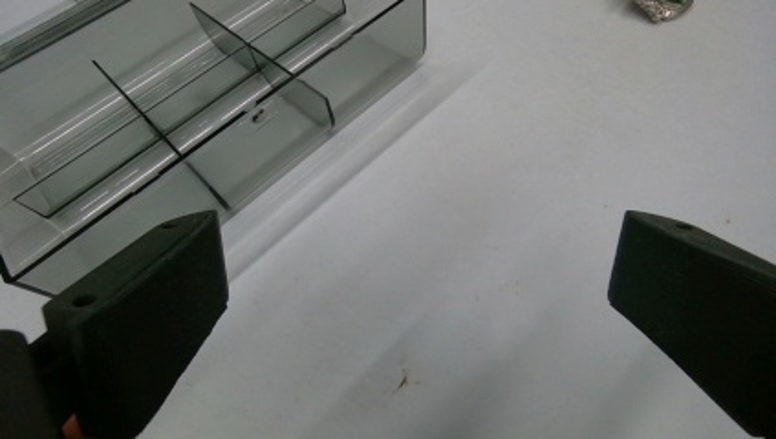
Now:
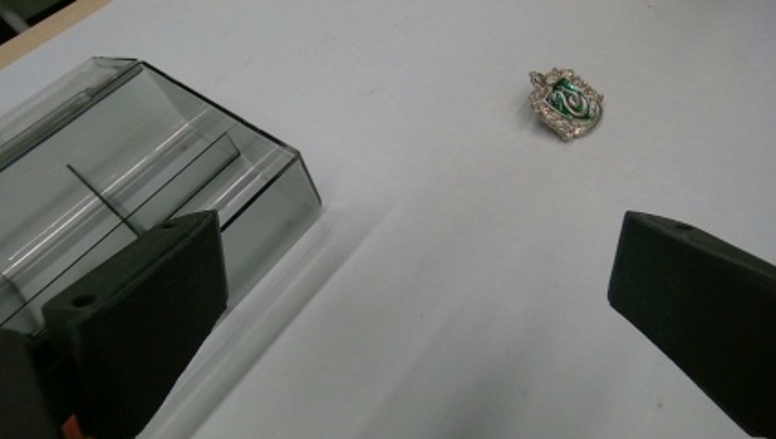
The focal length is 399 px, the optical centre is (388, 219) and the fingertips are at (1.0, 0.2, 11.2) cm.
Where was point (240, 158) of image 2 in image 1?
[341, 18]
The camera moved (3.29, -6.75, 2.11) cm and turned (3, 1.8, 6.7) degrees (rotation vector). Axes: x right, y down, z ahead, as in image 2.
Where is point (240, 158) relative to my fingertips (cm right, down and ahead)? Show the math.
Match in image 1: (341, 18)
Lens distortion: small
Without the rotation = (341, 18) rotated by (-3, -1.8, -6.7) degrees = (308, 50)
Disparity in y = 50 - 158 = -108 px
Pixels from centre = 50 - 219 = -169 px
Depth = (focal length * move down - pixels from centre * move ahead) / disparity = (399 * (-6.75) - (-169) * 2.11) / (-108) = (-2693.25 - (-356.59)) / (-108) = -2336.66 / (-108) = 21.6 cm
Right of the camera = (x - centre x) * depth / focal length = (240 - 388) * 21.6 / 399 = -8.0 cm
Down from the camera = (y - centre y) * depth / focal length = (158 - 219) * 21.6 / 399 = -3.3 cm
From the fingertips = (right, down, depth) - fingertips = (-8.0, -3.3, 21.6) - (1.0, 0.2, 11.2) = (-9.0, -3.5, 10.4) cm
Would closing now pinch that exact spot? no
